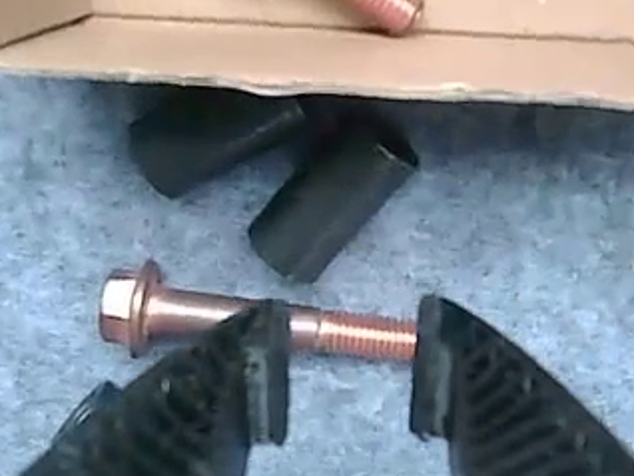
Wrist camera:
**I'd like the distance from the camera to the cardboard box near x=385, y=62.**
~14.3 cm

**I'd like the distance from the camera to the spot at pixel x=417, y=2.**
~16.1 cm

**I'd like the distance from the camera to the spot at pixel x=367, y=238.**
~19.1 cm

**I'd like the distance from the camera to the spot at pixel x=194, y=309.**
~19.0 cm

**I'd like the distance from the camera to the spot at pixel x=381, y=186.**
~17.2 cm

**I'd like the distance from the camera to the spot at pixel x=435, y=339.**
~11.8 cm

